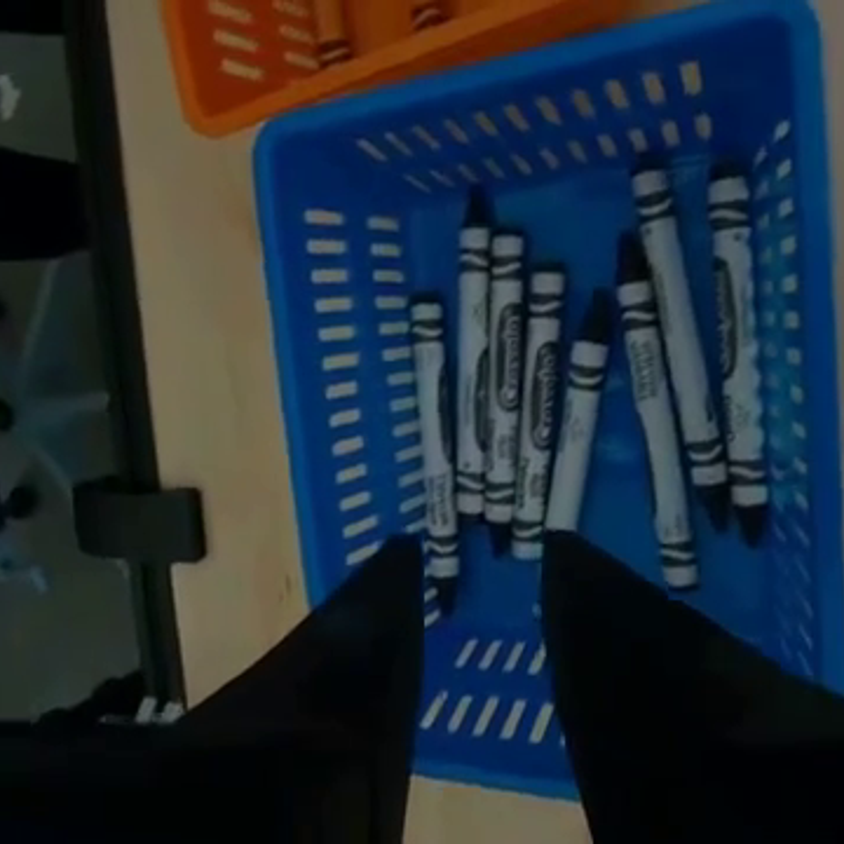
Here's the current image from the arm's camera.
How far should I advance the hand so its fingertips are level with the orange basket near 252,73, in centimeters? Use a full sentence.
Moving straight along its axis, the tool tip reaches the level of the orange basket near 252,73 after 11.4 cm.
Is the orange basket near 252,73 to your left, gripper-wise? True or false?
true
